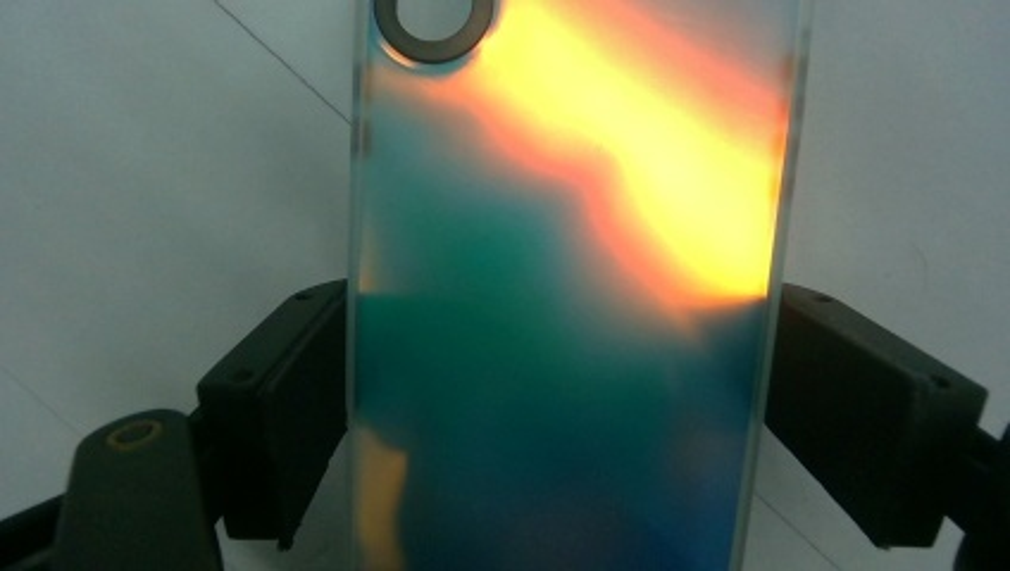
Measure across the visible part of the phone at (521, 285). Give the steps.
Actual size: about 6.3 cm
Edges: (351, 285), (780, 285)
Size in pixels = 780 - 351 = 429 px
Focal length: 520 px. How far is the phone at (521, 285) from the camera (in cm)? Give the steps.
Depth = focal length * actual size / size in pixels = 520 * 6.3 / 429 = 7.6 cm
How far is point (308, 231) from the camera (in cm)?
10.9
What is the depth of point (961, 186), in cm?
10.2
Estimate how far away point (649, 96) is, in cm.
7.0
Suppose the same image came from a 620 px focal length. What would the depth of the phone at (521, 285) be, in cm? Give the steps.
Depth = focal length * actual size / size in pixels = 620 * 6.3 / 429 = 9.1 cm
